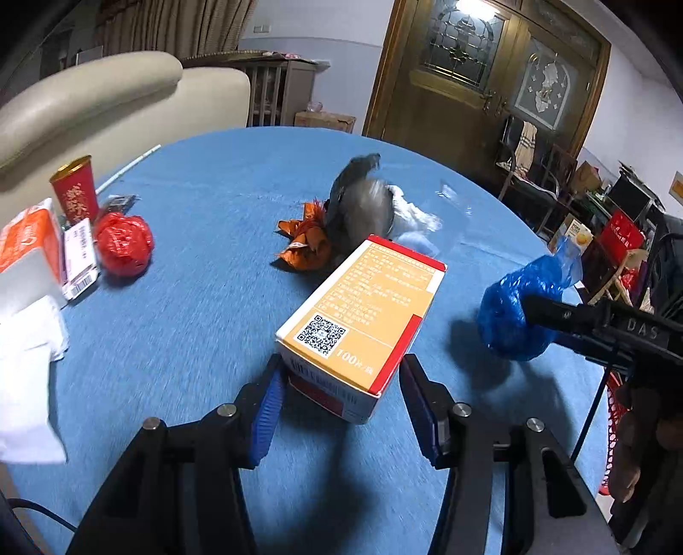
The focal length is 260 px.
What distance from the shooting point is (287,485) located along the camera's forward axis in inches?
4.37

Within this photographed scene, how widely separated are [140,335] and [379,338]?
0.17 m

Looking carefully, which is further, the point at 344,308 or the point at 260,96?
the point at 260,96

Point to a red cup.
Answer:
(77, 190)

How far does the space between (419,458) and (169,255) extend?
259 mm

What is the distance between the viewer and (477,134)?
6.353 feet

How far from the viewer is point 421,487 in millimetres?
119

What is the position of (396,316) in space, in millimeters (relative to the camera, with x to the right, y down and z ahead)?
(23, 10, 105)

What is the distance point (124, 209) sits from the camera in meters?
0.23

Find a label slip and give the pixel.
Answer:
(79, 256)

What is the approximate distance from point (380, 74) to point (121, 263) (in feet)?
8.33

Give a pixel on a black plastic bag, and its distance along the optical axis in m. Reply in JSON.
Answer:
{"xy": [363, 205], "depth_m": 0.156}

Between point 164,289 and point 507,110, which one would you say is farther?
point 507,110

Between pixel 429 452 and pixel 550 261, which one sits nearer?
pixel 429 452

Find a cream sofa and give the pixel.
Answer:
(86, 94)

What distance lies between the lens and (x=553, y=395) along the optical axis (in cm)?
17.3

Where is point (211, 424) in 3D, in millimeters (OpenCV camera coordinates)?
(-39, 40, 66)

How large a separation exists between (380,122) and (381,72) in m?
0.52

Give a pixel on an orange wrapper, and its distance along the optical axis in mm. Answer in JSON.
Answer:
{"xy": [307, 239], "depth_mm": 202}

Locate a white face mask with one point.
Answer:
(414, 218)

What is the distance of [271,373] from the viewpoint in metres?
0.10

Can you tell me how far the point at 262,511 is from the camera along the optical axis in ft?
0.32

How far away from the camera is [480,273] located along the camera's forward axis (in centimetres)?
27.2
